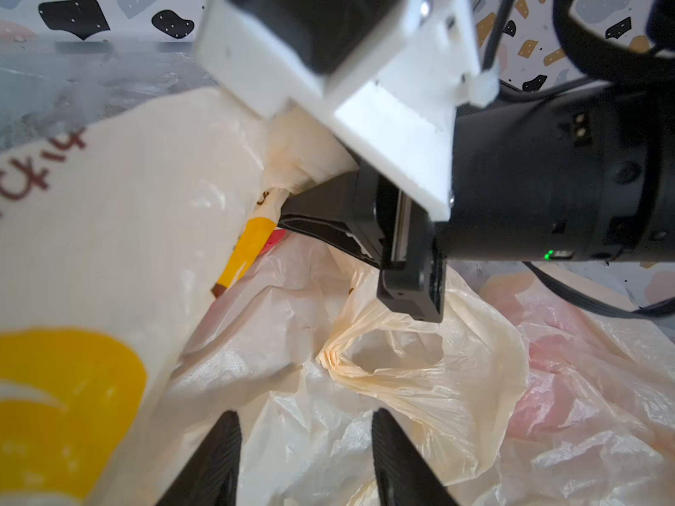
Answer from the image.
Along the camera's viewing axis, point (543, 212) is 9.0 centimeters out.
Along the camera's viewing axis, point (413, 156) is 7.7 centimeters out.
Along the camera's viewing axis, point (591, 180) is 8.7 centimeters out.
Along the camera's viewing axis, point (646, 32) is 49.2 centimeters out.
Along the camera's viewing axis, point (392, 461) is 7.3 centimeters out.
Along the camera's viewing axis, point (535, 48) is 58.2 centimeters out.
